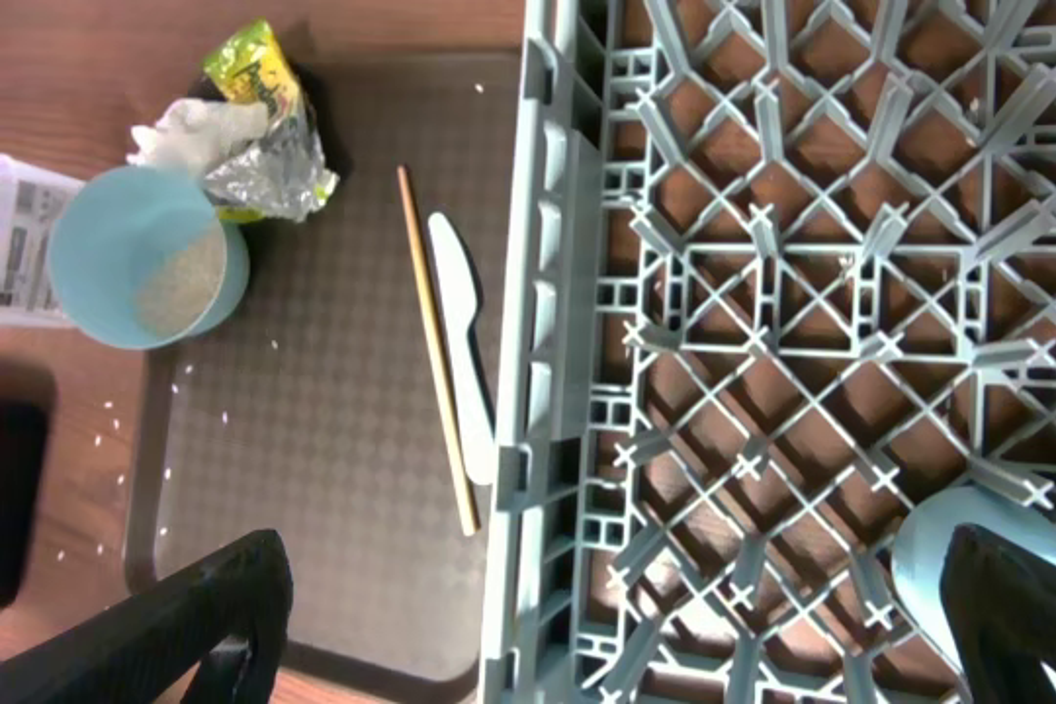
How wide does the light blue cup @ x=137, y=216 measure, in meters? Round it. Answer: 0.11 metres or so.
Estimate depth: the light blue cup @ x=137, y=216. Give it in meters. Round it. Answer: 0.42 metres, roughly.
